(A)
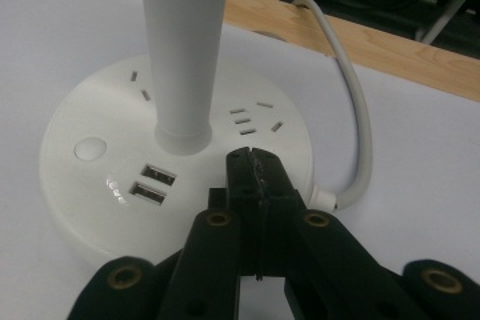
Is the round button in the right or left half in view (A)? left
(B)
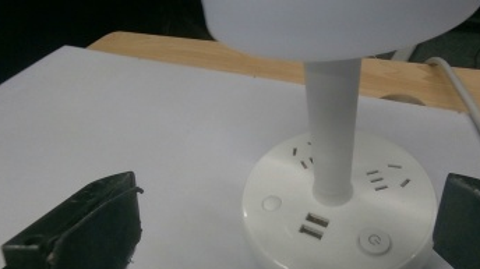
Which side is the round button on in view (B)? right
